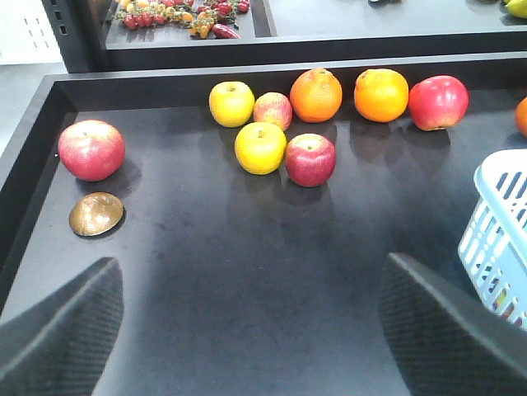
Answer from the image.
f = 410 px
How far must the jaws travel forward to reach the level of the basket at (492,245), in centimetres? approx. 27.6 cm
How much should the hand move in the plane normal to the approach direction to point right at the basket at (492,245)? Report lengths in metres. 0.258 m to the right, 0.155 m down
